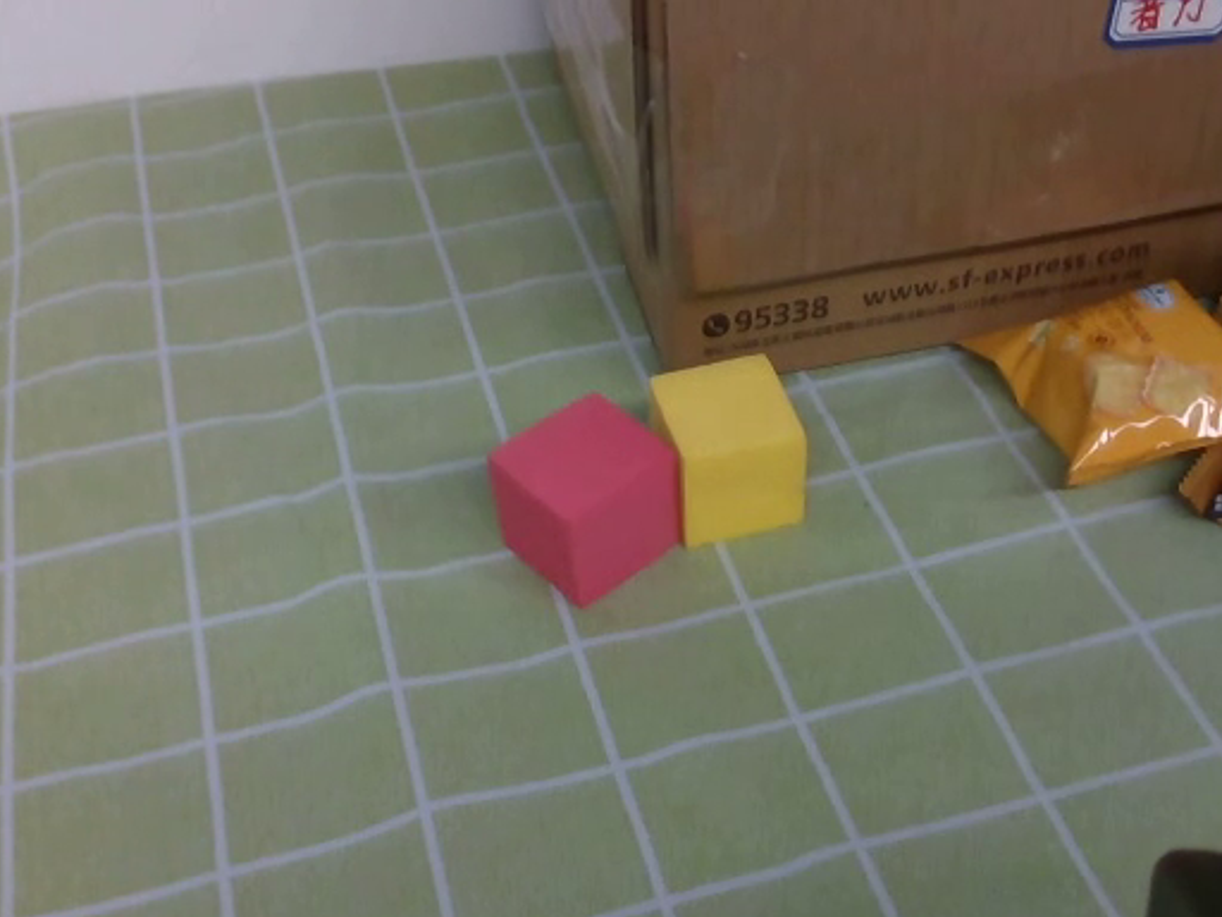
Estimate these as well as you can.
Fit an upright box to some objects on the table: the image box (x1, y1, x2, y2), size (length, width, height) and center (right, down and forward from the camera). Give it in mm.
- red cube: [489, 394, 680, 607]; [40, 37, 38]; [-7, 15, 406] mm
- yellow cube: [652, 356, 807, 547]; [38, 35, 38]; [33, 1, 419] mm

